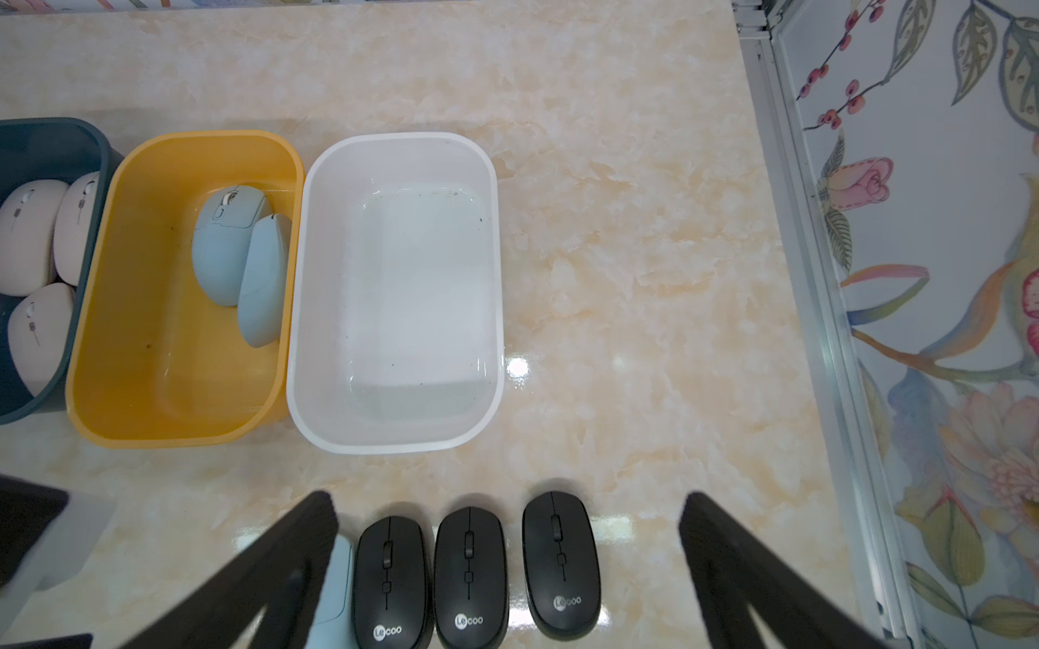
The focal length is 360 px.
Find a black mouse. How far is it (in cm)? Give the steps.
Pixel: (391, 573)
Edges: (354, 582), (428, 582)
Span in the image = 428 − 354 = 74 px
True span ≈ 5.7 cm
Distance = focal length × true span / span in the image = 360 × 5.7 / 74 = 27.7 cm
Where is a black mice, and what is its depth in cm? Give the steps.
Pixel: (471, 580)
Edges: (434, 577), (506, 577)
Span in the image = 506 − 434 = 72 px
True span ≈ 5.6 cm
Distance = focal length × true span / span in the image = 360 × 5.6 / 72 = 28.0 cm
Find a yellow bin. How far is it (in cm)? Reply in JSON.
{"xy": [171, 382], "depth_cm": 33.2}
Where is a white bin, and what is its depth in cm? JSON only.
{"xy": [395, 341], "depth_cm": 34.1}
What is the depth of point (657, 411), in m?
0.33
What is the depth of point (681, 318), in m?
0.35
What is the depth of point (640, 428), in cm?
32.7
